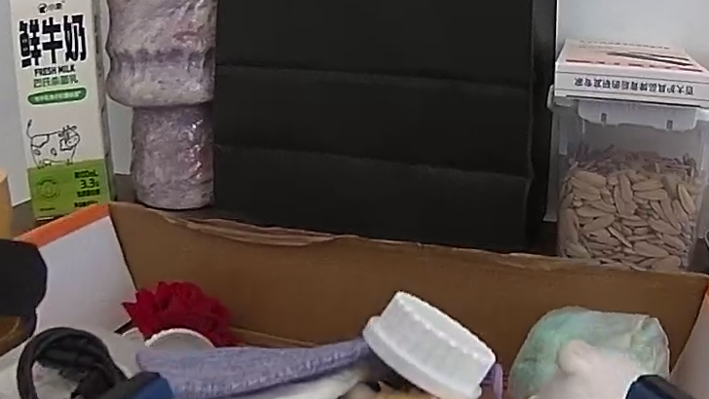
**between the box at (56, 10) and the ridged white lid at (425, 344) which is further from camera
Use a full sentence.**
In terms of distance to the camera, between the box at (56, 10) and the ridged white lid at (425, 344) the larger belongs to the box.

**Please tell me how long the ridged white lid at (425, 344) is. Use a full sentence.**
Measured end to end, the ridged white lid at (425, 344) is approximately 3.7 cm.

**How far off is the ridged white lid at (425, 344) from the box at (56, 10)? Use a full sentence.**
A string stretched from the box at (56, 10) to the ridged white lid at (425, 344) would measure 48.2 cm.

